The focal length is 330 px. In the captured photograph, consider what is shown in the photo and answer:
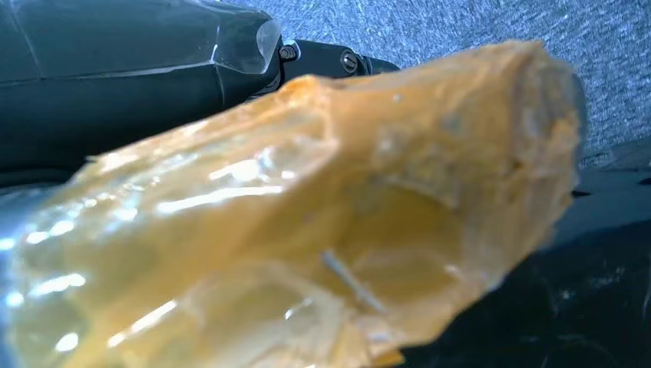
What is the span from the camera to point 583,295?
0.06 m

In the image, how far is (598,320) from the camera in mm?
60

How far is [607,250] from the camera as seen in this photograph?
2.58 inches

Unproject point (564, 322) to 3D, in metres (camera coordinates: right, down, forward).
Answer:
(0.043, 0.025, 0.059)

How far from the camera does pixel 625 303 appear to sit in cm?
6.2

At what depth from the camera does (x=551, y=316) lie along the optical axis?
0.06 m

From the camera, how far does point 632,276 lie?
0.06 m

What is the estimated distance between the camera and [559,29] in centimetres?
53.8

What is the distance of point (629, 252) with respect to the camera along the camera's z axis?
6.5 centimetres

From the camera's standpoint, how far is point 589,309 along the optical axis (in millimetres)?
60

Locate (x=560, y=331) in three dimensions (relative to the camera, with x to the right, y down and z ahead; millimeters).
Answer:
(42, 26, 59)
